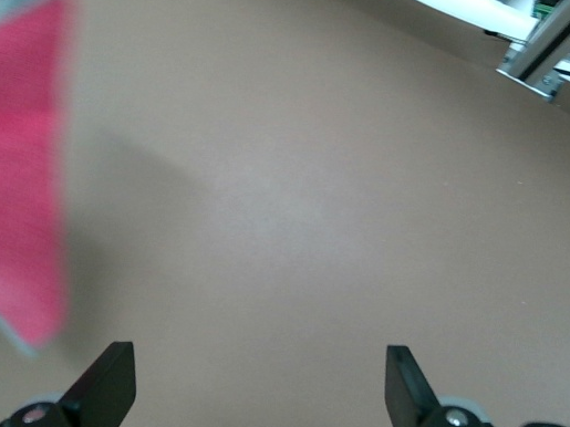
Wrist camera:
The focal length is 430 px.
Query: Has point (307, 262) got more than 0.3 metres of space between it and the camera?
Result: Yes.
